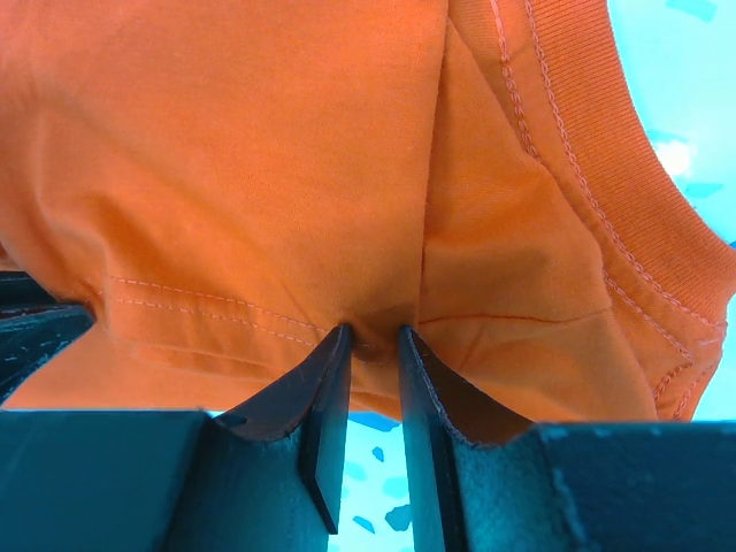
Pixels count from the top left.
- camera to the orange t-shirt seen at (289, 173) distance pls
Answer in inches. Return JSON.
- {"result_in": 5.1}
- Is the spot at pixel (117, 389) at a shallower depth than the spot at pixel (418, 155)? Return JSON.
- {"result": false}
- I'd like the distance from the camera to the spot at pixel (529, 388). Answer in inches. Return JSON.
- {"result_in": 5.6}
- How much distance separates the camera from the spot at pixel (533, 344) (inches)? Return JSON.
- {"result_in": 5.3}
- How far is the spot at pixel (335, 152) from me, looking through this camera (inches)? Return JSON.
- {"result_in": 4.9}
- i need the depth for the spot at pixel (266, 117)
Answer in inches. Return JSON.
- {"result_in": 5.0}
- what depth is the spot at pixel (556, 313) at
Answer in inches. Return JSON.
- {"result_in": 4.9}
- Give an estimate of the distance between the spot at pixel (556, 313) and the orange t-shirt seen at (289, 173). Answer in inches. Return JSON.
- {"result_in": 3.3}
